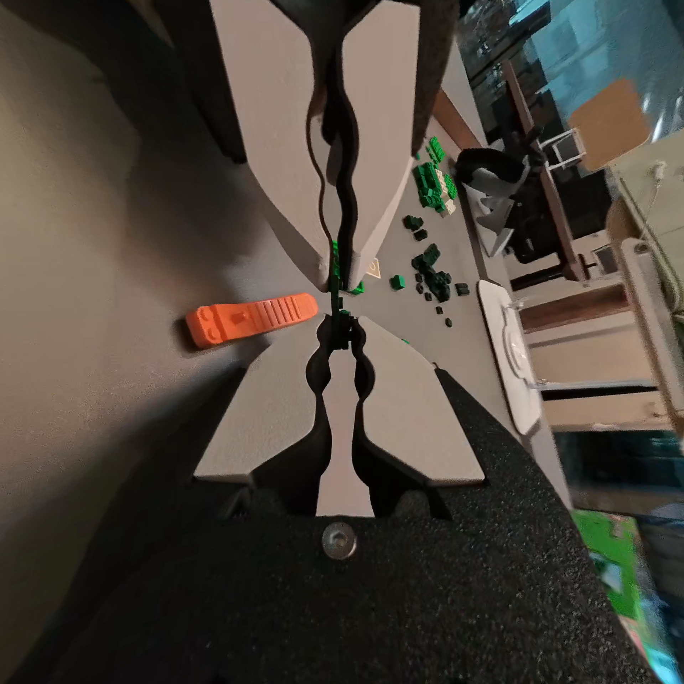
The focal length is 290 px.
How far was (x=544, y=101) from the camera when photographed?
3.51 meters

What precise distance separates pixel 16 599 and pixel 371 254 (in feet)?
0.49

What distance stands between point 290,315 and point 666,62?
499.8cm

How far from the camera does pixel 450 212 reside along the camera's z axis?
1.234 ft

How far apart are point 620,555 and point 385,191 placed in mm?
514

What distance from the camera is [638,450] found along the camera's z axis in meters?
2.95

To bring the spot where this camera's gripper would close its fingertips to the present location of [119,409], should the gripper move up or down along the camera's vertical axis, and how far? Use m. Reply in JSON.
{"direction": "down", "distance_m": 0.032}

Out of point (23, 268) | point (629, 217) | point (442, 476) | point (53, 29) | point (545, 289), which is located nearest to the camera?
point (442, 476)

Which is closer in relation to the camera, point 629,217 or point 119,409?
point 119,409

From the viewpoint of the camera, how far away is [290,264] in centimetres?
17.0

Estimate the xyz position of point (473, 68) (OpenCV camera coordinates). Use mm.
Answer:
(1759, -3667, 3844)

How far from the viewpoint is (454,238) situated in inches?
15.63

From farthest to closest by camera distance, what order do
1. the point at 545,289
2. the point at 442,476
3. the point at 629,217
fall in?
the point at 545,289
the point at 629,217
the point at 442,476

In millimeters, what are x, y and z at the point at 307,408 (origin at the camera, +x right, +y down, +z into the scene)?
(-10, 18, 80)

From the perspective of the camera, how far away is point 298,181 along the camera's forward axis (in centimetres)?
10.0

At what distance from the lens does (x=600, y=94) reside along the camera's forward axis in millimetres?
1372

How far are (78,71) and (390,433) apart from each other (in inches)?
7.08

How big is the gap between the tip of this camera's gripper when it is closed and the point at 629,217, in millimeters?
405

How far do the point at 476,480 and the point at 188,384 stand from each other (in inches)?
4.14

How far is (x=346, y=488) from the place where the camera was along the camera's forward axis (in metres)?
0.16

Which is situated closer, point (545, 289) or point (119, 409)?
point (119, 409)

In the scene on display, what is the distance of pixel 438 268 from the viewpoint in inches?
12.98

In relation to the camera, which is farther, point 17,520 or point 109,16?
point 109,16

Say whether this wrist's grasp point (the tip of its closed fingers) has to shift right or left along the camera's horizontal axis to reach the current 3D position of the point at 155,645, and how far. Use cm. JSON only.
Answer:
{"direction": "left", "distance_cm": 2.5}

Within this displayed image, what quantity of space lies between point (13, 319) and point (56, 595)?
79 millimetres

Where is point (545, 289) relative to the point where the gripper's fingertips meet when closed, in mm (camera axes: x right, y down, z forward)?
(2255, -577, 3041)

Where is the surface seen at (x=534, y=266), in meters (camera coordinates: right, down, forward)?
(2.117, -0.827, 3.149)
